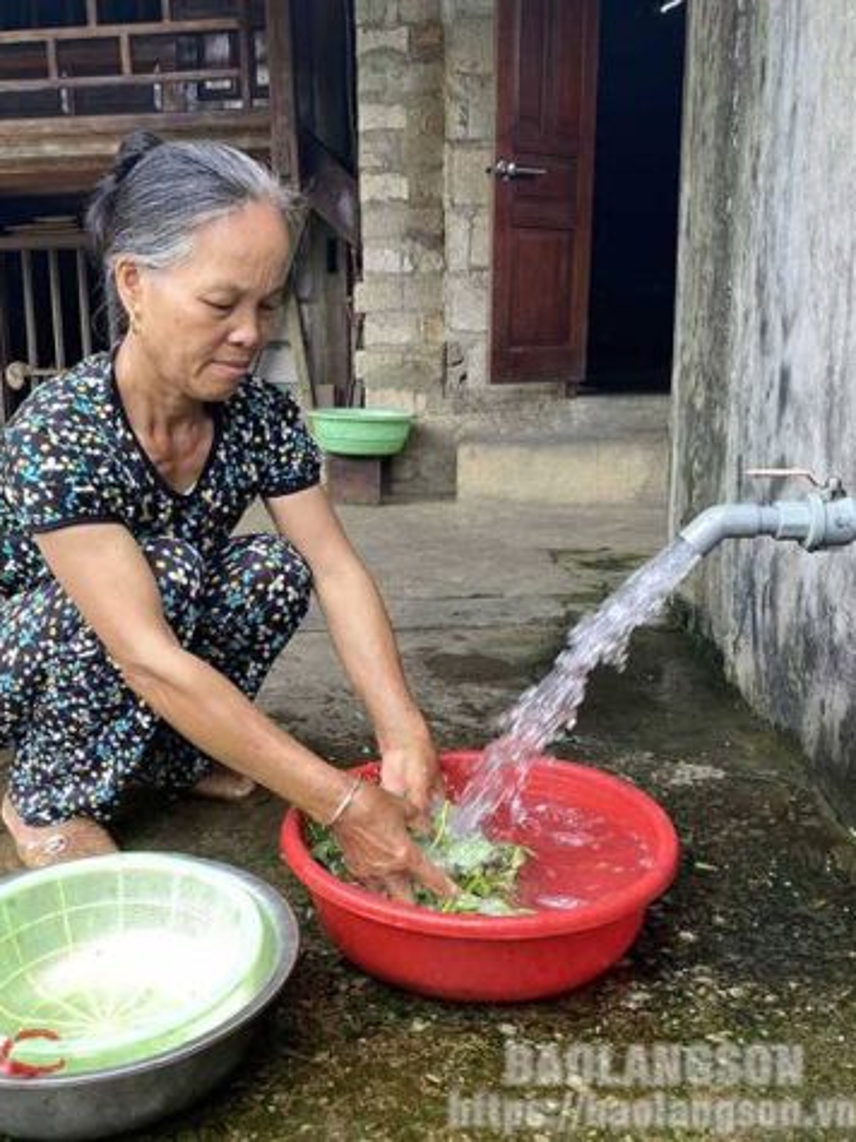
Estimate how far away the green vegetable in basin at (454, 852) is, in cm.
164.5
